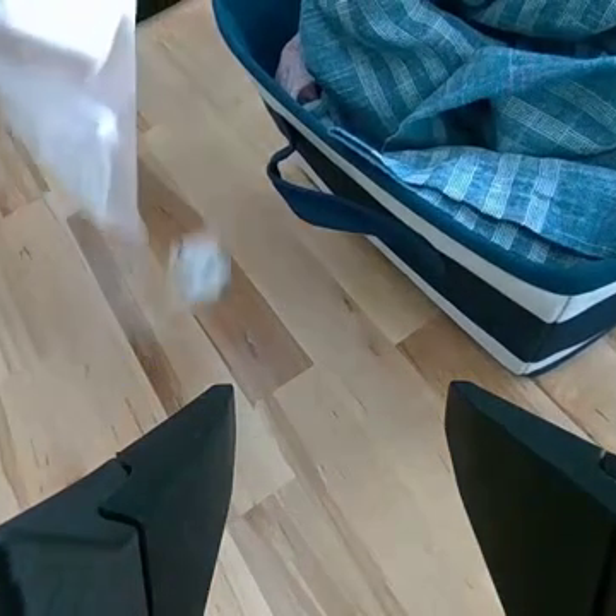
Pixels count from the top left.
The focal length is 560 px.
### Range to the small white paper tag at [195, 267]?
Its depth is about 38.8 cm.

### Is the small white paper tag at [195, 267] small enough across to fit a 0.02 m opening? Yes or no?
no

